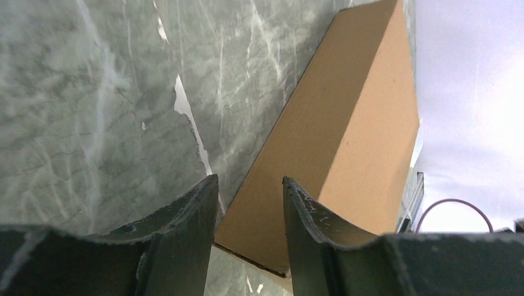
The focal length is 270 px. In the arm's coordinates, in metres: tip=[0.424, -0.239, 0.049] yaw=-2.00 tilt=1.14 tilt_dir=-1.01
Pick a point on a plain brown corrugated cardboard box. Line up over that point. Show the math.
Plain brown corrugated cardboard box: pixel (339, 144)
Going straight down, the gripper lands at: (212, 175)
Offset right in the picture ~ 0.061 m
Offset up in the picture ~ 0.021 m
Picture right, in the arm's axes = (cos(yaw), sin(yaw)) = (cos(-2.00), sin(-2.00)) = (-0.416, -0.909)
Picture up, in the arm's axes = (-sin(yaw), cos(yaw)) = (0.909, -0.416)
Move = offset right * picture right + offset up * picture up = 0.061 * (-0.416, -0.909) + 0.021 * (0.909, -0.416) = (-0.006, -0.064) m
Target = tip + move = (0.424, -0.239) + (-0.006, -0.064) = (0.418, -0.303) m
Distance to move = sqrt((-0.006)**2 + (-0.064)**2) = 0.064 m
Already lined up (within 0.02 m)? 0.064 >= 0.02, so no
